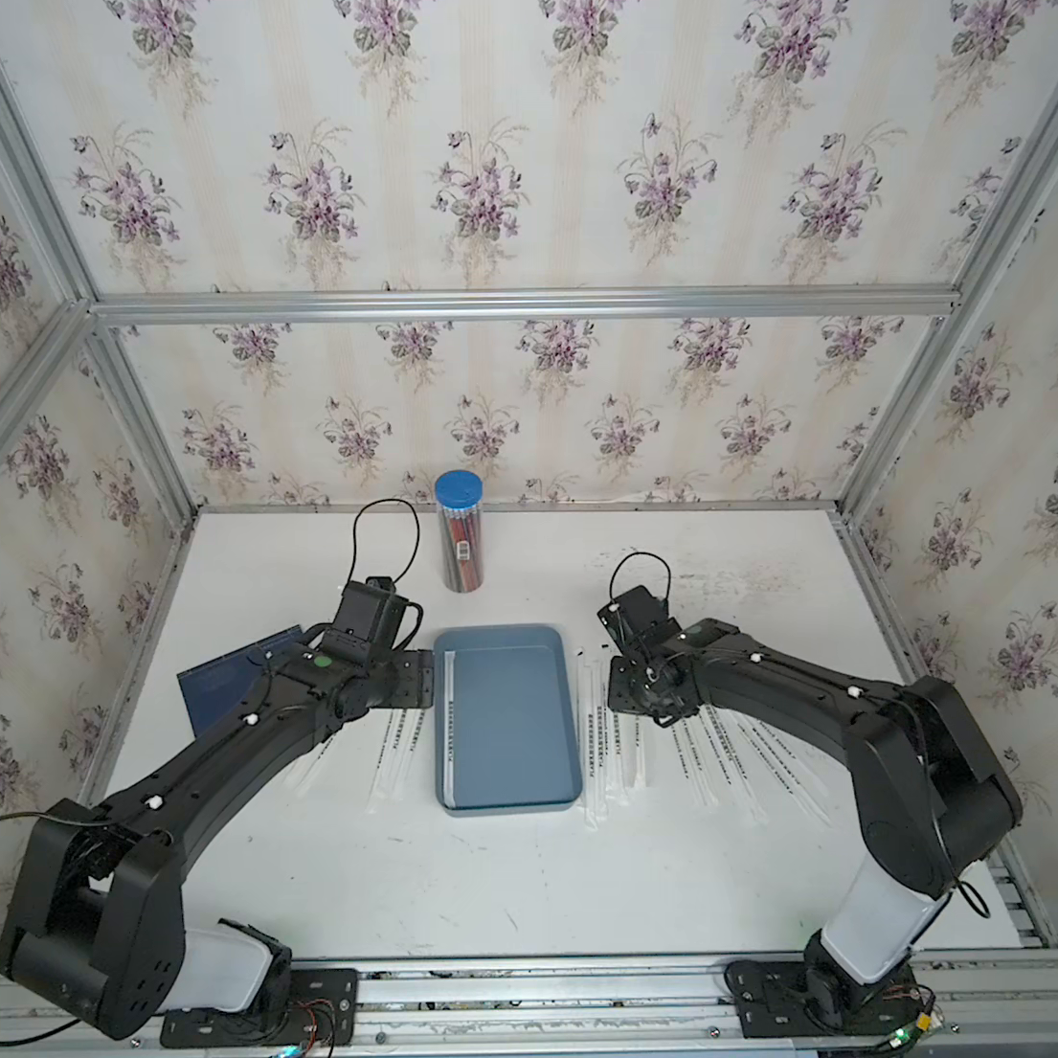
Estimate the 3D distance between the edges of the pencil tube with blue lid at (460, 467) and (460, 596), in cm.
21.6
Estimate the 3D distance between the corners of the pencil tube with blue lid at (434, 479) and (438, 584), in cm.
19.3
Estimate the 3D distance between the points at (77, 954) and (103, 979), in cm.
2.4
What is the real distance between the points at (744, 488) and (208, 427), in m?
0.930
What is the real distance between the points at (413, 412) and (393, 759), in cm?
54.5
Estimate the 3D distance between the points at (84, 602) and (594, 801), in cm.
75.6
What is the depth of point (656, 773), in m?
0.914
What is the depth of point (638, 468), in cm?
123.2
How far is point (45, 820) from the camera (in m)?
0.430
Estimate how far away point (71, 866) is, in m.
0.453
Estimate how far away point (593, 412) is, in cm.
114.6
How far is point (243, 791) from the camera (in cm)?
51.2
